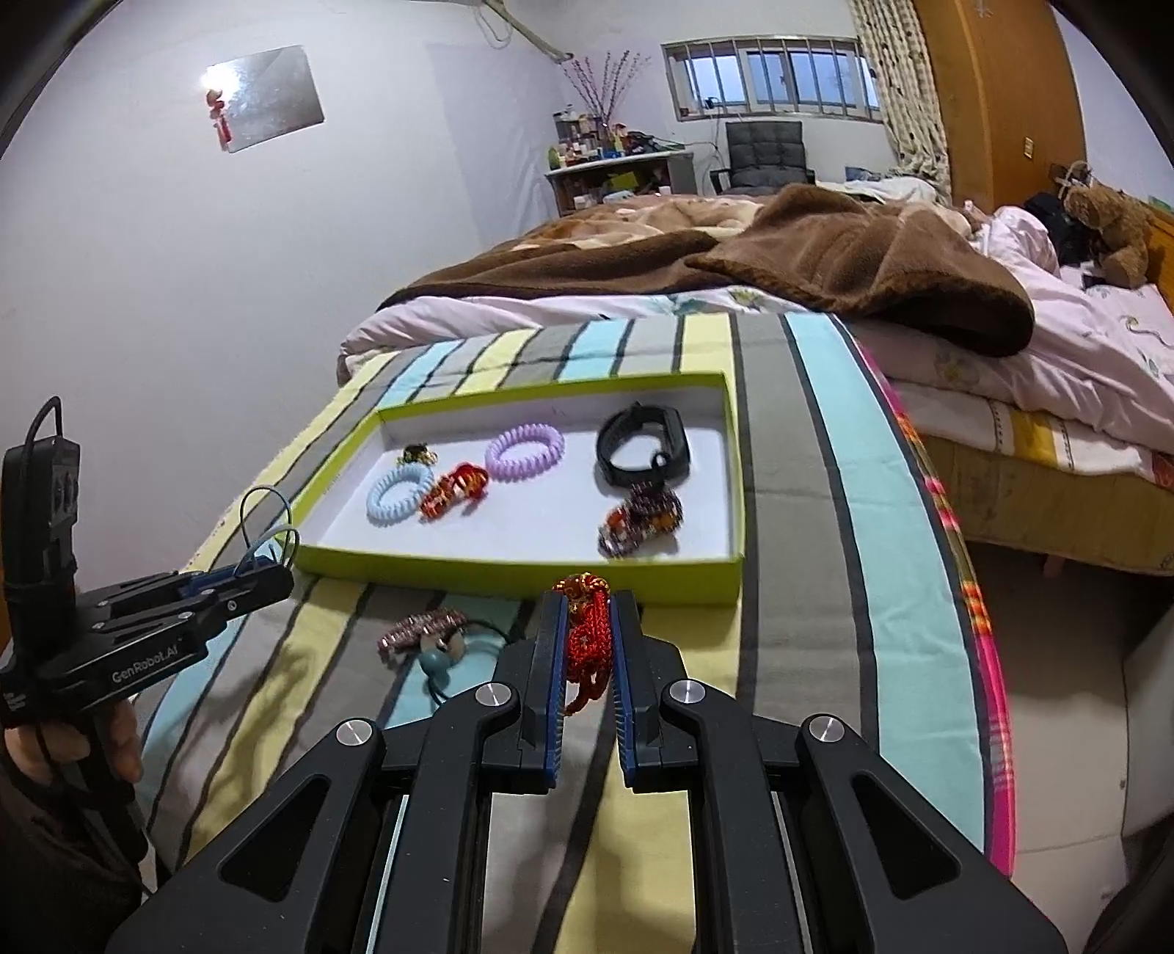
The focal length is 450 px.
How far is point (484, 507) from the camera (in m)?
0.271
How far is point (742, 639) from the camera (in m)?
0.175
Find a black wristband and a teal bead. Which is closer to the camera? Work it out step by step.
Black wristband: at (670, 461), depth ≈ 24.4 cm
Teal bead: at (434, 660), depth ≈ 18.4 cm
Compare the depths: 18.4 < 24.4
Closer to the camera: teal bead
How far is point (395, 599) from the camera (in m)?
0.233
